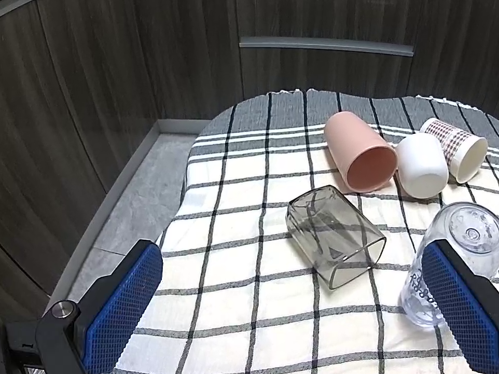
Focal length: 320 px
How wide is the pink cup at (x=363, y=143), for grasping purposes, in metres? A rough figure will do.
approx. 0.07 metres
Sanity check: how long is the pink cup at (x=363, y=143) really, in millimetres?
approx. 117 millimetres
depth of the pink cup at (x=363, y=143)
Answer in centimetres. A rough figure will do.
approx. 38 centimetres
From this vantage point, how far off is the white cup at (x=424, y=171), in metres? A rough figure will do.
approx. 0.36 metres
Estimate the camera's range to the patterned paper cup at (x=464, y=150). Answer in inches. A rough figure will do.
approx. 15 inches
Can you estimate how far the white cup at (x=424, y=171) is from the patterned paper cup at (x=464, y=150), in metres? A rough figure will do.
approx. 0.08 metres
